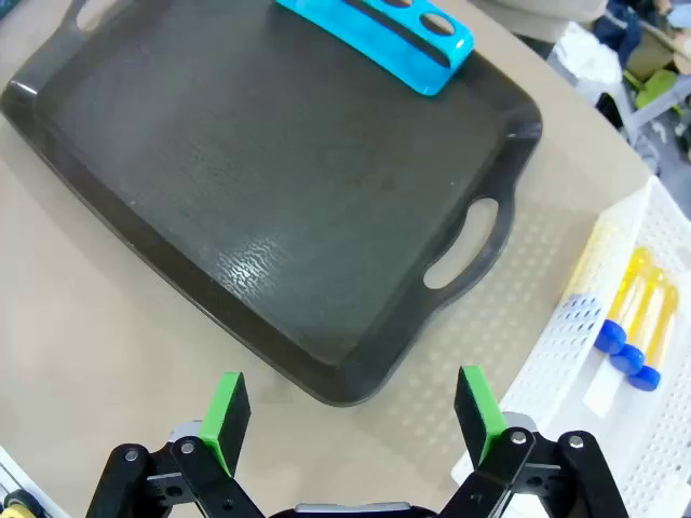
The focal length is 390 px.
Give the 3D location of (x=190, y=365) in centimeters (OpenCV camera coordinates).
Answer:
(-10.4, 6.6, 24.2)

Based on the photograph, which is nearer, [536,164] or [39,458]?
[39,458]

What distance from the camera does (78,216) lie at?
0.24 m

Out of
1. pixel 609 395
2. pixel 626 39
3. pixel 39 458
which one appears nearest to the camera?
pixel 39 458

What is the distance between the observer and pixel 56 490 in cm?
20.7

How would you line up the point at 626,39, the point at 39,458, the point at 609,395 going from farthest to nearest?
the point at 626,39
the point at 609,395
the point at 39,458

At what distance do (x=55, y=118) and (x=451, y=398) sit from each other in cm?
38.7

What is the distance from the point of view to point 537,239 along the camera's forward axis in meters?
0.29

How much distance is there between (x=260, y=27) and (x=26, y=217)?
249 mm

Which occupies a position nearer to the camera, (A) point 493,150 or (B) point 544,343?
(B) point 544,343

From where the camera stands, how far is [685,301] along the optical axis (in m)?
0.30

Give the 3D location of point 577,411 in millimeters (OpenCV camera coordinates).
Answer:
(198, 125, 279)

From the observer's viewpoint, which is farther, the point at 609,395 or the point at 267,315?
the point at 609,395

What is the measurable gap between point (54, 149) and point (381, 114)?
10.13 inches

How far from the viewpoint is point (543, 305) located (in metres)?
0.29

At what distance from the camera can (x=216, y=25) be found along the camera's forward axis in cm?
27.8

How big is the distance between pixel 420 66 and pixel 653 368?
32.4 centimetres

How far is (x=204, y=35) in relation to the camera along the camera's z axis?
27.5 cm

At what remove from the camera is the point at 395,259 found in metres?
0.27

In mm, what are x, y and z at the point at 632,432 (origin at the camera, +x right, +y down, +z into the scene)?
(281, 163, 286)

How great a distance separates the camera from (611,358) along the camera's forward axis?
0.28 metres

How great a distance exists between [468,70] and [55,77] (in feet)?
1.19

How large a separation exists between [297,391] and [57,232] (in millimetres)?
215
